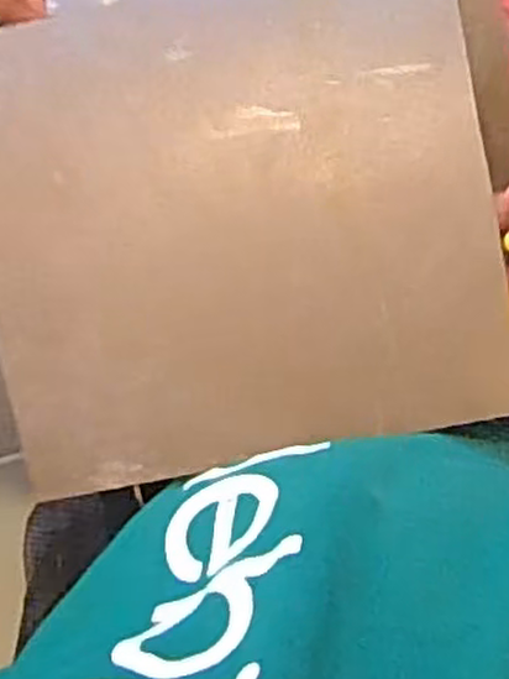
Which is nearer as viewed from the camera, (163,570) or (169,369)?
(163,570)

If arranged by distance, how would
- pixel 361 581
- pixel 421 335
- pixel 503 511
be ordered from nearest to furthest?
pixel 361 581, pixel 503 511, pixel 421 335

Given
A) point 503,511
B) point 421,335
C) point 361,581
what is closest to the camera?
point 361,581

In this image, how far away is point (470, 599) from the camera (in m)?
0.298

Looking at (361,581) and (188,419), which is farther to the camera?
(188,419)

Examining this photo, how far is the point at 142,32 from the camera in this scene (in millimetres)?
416

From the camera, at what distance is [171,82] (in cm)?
40.7

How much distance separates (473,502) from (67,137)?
0.789 feet

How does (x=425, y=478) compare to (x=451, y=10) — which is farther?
(x=451, y=10)

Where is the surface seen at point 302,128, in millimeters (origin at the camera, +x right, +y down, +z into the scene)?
(22, -92, 391)

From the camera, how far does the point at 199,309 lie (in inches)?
15.87

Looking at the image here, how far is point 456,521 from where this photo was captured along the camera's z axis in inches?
12.83

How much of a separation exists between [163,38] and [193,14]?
0.060 ft

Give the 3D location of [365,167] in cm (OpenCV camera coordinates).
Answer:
(4.9, -7.5, 38.6)

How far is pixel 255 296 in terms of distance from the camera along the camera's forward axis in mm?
399

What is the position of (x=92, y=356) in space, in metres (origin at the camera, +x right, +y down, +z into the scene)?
(-0.072, 0.008, 0.408)

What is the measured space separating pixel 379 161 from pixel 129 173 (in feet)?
0.368

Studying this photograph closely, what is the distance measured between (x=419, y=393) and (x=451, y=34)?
0.159m

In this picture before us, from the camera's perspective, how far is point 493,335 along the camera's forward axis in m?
0.377

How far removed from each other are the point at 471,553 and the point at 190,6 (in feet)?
0.898

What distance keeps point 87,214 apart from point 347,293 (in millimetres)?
122

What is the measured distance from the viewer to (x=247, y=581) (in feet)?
1.007

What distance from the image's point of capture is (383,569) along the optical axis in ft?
0.992
